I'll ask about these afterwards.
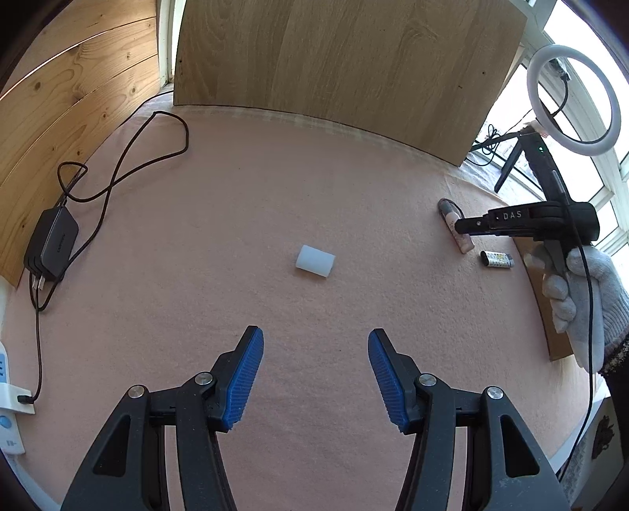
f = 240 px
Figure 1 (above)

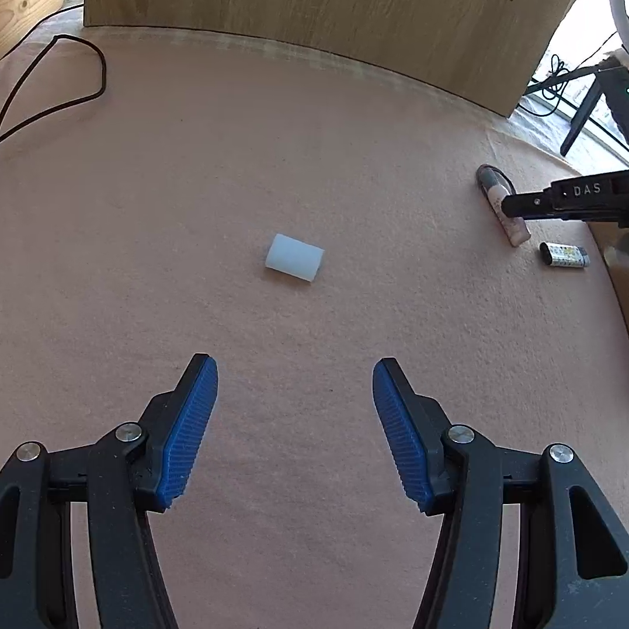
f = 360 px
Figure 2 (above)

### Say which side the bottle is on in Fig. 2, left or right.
right

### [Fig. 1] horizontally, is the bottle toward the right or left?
right

